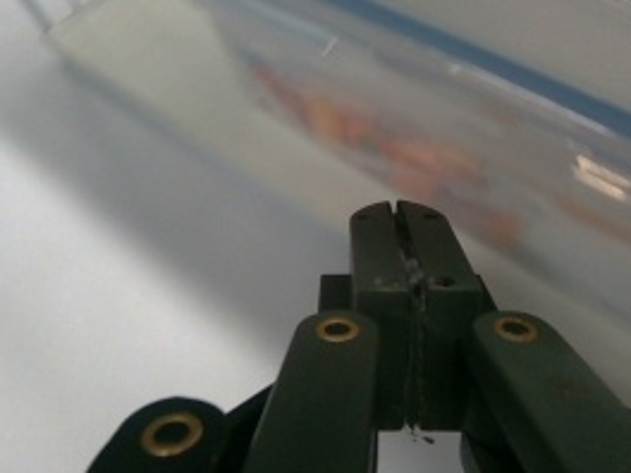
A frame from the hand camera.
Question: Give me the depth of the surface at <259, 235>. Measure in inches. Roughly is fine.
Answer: 7 in

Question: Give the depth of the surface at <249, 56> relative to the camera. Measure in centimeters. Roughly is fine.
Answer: 22 cm

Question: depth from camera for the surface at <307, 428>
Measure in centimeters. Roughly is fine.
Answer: 6 cm

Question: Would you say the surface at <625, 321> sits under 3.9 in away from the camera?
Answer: No

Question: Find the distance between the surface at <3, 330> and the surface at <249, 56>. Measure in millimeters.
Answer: 137 mm

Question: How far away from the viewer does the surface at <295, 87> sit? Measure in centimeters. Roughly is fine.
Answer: 21 cm

